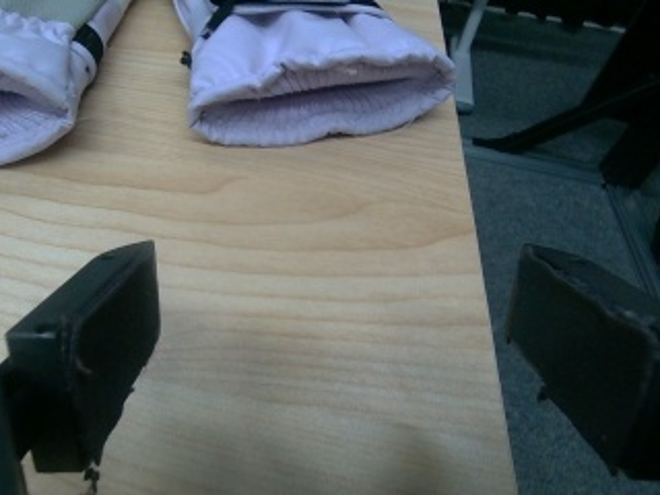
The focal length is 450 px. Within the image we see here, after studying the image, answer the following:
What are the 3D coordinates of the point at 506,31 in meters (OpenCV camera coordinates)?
(0.710, -0.875, 1.881)

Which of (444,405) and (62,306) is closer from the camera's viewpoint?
(62,306)

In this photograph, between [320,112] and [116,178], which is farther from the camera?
[320,112]

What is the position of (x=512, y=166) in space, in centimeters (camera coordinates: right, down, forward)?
(48.6, -21.9, 125.1)

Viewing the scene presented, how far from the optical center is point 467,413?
0.124 m

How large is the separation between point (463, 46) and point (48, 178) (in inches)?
65.86

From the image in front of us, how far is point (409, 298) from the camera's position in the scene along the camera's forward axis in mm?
147

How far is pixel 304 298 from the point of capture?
0.141 meters

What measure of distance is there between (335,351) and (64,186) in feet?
0.379

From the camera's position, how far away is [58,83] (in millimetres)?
154

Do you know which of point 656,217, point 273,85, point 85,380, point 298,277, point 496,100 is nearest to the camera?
point 85,380

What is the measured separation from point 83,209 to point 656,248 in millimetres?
1250

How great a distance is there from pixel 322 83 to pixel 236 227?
7.0 cm

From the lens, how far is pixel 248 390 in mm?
118

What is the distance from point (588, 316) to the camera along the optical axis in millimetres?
75

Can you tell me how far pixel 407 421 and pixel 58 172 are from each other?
0.150 m

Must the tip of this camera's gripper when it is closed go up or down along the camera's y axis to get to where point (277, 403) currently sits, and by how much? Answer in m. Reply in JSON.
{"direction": "down", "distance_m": 0.035}

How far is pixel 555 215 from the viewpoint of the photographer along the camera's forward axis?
3.773ft

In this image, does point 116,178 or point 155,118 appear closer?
point 116,178

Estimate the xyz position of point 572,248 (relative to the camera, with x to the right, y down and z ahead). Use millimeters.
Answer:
(553, 2, 1082)

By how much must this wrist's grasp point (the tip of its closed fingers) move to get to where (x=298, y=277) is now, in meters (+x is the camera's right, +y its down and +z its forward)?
(-0.009, 0.003, 0.033)

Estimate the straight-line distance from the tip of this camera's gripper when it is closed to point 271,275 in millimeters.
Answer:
36

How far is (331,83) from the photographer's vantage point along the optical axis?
0.595ft

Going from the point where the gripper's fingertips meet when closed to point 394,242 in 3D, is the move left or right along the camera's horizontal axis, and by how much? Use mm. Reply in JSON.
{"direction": "right", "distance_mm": 25}

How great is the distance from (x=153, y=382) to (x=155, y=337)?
32 millimetres

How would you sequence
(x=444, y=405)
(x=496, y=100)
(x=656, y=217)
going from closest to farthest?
(x=444, y=405) < (x=656, y=217) < (x=496, y=100)

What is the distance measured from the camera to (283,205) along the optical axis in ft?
0.547
